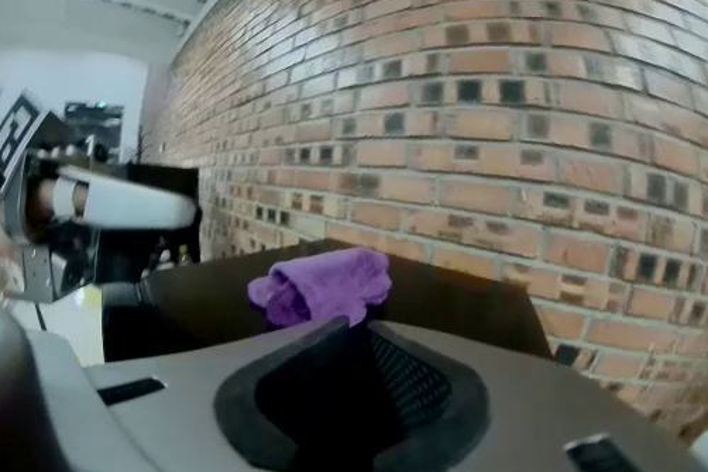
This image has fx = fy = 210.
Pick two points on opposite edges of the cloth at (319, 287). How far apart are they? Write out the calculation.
Physical size ≈ 14.2 cm
Endpoints: (247, 289), (391, 286)
Size in pixels = √((391 − 247)² + (289 − 286)²) = 144 px
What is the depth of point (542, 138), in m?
0.257
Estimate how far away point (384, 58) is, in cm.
39.0
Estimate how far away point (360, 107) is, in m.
0.432
